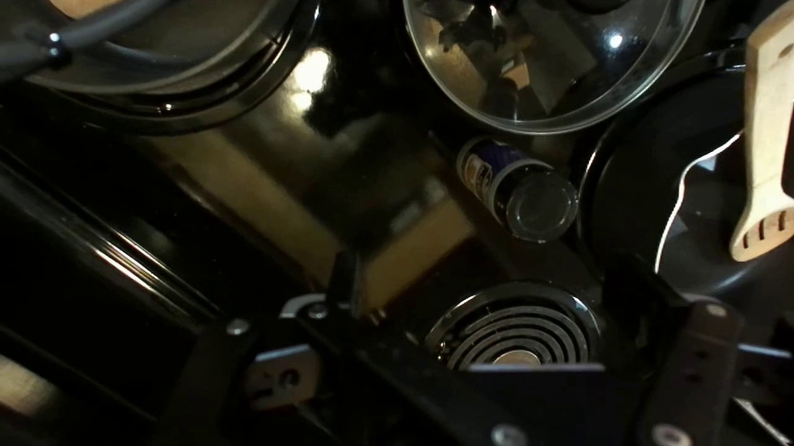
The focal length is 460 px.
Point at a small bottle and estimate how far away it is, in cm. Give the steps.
Location: (528, 196)
Opposite edges: (493, 215), (537, 160)
Apparent size = √((537 - 493)² + (215 - 160)²) = 70 px
Real size ≈ 4.0 cm
Depth = focal length · real size / apparent size = 460 · 4.0 / 70 = 26.3 cm
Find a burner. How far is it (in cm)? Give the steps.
Location: (522, 324)
Opposite edges: (431, 329), (594, 319)
Apparent size = √((594 - 431)² + (329 - 319)²) = 163 px
Real size ≈ 15.9 cm
Depth = focal length · real size / apparent size = 460 · 15.9 / 163 = 44.9 cm
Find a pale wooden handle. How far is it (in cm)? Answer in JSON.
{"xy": [770, 42], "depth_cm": 19.4}
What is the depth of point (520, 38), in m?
0.328
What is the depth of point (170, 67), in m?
0.276
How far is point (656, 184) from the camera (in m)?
0.372
